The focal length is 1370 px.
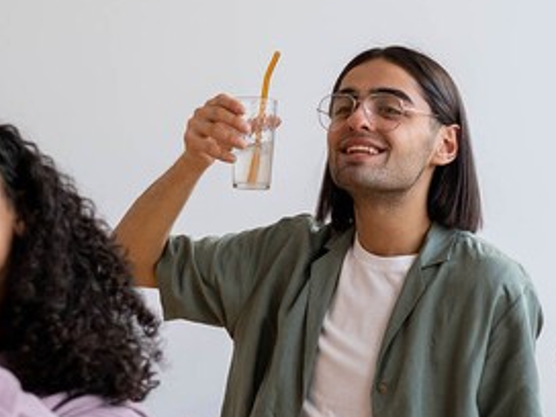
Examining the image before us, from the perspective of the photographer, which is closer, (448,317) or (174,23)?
(448,317)

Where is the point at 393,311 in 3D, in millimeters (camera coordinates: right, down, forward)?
(169, 152, 2029)

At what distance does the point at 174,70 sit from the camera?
3.54m

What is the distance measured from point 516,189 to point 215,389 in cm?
97

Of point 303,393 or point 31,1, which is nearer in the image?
point 303,393

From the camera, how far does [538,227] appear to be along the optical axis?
3730 millimetres

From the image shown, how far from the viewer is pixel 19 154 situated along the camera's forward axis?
131cm

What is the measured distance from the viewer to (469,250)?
2072 millimetres

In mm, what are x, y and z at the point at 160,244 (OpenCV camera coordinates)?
(-186, 57, 2162)

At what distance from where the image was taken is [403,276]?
2066 millimetres

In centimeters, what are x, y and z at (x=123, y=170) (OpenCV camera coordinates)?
(-40, -10, 353)

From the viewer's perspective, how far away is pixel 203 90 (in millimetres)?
3556

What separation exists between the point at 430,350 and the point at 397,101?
392mm

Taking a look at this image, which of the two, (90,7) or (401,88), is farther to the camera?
(90,7)

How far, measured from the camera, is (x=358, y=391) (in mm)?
2001

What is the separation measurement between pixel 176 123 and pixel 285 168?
0.31 metres

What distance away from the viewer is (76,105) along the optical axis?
3521 millimetres

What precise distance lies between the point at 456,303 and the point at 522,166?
5.79 ft

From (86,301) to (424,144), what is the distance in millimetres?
949

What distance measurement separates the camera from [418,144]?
2123 millimetres

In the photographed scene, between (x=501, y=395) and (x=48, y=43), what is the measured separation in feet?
6.21
